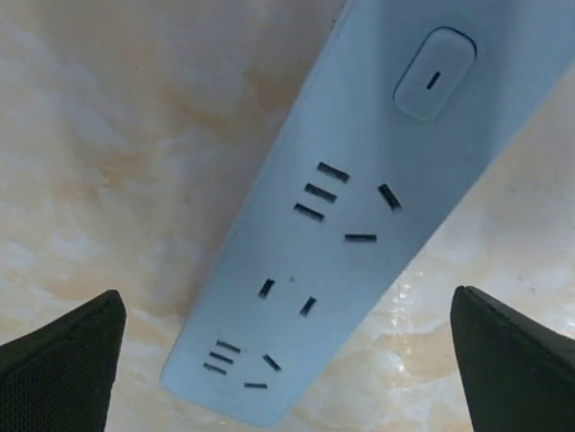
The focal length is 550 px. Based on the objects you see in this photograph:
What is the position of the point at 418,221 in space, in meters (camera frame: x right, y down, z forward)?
(0.031, 0.001, 0.128)

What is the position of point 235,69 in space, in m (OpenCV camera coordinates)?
(-0.013, -0.038, 0.142)

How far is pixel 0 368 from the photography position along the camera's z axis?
0.090 m

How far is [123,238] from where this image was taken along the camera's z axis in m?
0.182

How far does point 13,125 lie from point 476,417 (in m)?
0.151

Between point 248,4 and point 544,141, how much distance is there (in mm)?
83

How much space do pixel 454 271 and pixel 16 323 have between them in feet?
0.558

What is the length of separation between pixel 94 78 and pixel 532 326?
0.414 ft

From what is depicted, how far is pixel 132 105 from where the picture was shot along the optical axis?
0.152 metres

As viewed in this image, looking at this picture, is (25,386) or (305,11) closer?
(25,386)

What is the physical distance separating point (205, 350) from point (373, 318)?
0.192 feet

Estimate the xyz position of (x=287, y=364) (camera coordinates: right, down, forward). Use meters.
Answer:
(0.000, 0.045, 0.165)

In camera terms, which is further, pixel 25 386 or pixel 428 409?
pixel 428 409

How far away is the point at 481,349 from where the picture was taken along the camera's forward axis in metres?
0.125

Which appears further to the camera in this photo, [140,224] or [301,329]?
[140,224]

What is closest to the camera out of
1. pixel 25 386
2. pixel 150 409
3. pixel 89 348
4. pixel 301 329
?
pixel 25 386

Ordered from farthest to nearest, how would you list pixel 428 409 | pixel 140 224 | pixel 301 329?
pixel 428 409, pixel 140 224, pixel 301 329

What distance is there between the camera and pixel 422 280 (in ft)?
0.571

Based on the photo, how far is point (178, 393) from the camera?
7.19 inches

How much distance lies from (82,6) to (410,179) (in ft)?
0.304

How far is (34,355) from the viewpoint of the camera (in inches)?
3.78

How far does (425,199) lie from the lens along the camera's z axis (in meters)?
0.124

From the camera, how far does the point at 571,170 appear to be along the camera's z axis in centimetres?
14.5
